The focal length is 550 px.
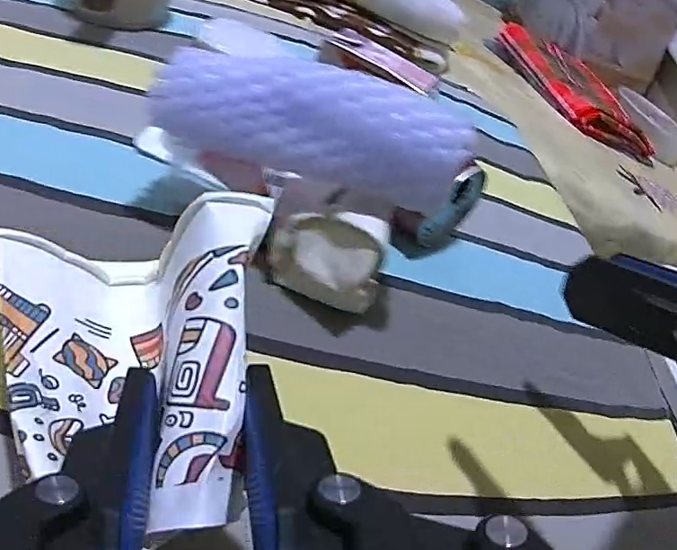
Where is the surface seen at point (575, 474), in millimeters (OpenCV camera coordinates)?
(104, 82, 209)

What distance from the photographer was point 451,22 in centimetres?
73.2

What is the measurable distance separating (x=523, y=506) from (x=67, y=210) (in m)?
0.206

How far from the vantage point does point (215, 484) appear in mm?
102

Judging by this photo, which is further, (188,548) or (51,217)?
(51,217)

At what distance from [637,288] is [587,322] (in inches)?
0.68

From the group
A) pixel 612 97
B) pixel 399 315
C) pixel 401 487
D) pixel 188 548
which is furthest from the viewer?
pixel 612 97

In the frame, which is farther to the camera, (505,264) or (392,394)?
(505,264)

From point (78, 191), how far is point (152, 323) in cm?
9.6

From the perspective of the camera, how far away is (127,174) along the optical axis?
0.727 ft

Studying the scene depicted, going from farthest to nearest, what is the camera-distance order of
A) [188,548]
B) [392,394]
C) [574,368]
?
[574,368] → [392,394] → [188,548]

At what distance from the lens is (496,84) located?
2.839 ft

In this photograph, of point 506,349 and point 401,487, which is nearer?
point 401,487

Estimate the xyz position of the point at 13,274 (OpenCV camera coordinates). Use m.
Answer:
(-0.079, 0.001, 0.120)

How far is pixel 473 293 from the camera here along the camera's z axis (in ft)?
0.871

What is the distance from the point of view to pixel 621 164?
87.3cm

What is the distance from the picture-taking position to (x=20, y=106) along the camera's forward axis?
0.737ft

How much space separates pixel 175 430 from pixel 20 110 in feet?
0.653

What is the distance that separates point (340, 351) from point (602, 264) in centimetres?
9.9

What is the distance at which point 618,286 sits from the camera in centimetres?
14.0

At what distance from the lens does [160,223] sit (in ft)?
0.685

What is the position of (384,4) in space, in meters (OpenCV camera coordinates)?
(0.083, -0.377, 0.723)

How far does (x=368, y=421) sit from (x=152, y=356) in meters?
0.083
